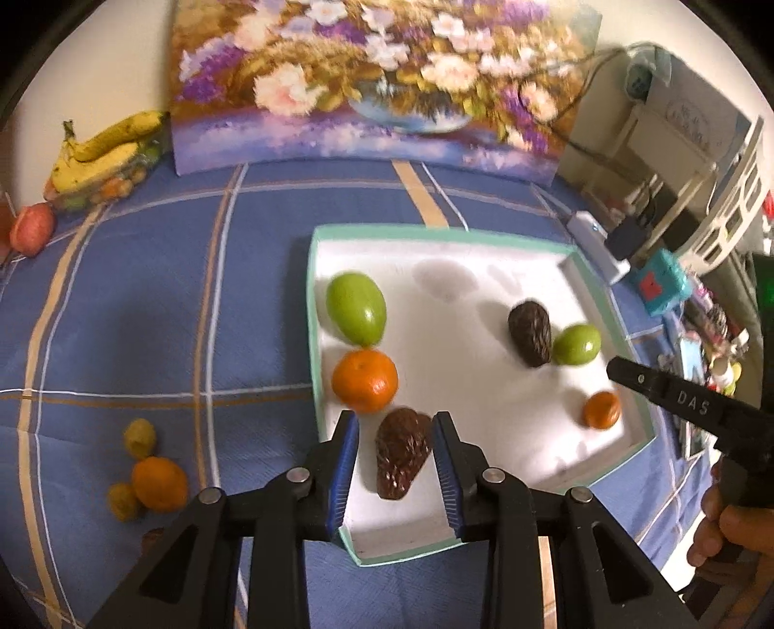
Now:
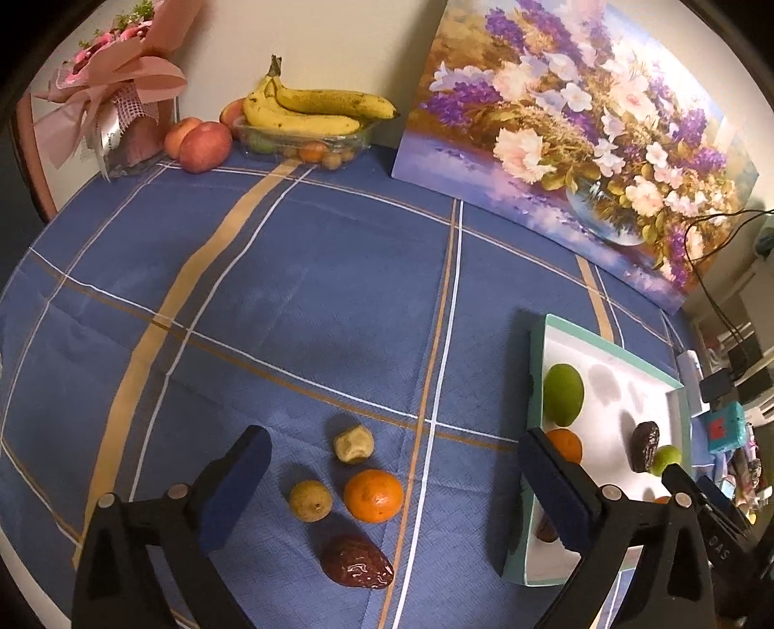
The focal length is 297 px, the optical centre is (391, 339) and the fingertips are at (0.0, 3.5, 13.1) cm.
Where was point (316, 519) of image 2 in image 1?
[129, 518]
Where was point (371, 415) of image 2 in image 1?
[151, 406]
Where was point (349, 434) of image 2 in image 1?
[126, 430]
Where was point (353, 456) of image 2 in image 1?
[134, 449]
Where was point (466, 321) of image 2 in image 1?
[234, 276]
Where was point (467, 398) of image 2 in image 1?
[242, 356]
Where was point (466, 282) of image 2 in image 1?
[234, 240]
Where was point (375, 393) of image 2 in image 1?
[153, 384]
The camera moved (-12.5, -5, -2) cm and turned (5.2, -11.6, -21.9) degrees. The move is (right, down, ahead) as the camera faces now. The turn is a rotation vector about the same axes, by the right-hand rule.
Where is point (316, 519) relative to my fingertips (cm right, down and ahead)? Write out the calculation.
Match in image 1: (129, 518)
Lens distortion: too large to triangulate
Depth ≈ 14.9 cm
Right of the camera ≈ -4.5 cm
Down from the camera ≈ 10.7 cm
Offset = (right, down, depth) - fingertips = (-4.5, 10.7, 14.9) - (0.0, 3.5, 13.1) = (-4.5, 7.2, 1.8) cm
Would closing now pinch that exact spot? no
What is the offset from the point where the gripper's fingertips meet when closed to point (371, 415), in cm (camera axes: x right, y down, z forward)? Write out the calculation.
Match in image 1: (151, 406)
Lens distortion: too large to triangulate
Depth ≈ 20.2 cm
Right of the camera = (x - centre x) × depth / focal length = (371 - 391) × 20.2 / 297 = -1.4 cm
Down from the camera = (y - centre y) × depth / focal length = (415 - 339) × 20.2 / 297 = 5.2 cm
Offset = (right, down, depth) - fingertips = (-1.4, 5.2, 20.2) - (0.0, 3.5, 13.1) = (-1.4, 1.7, 7.1) cm
Would closing now pinch that exact spot? no
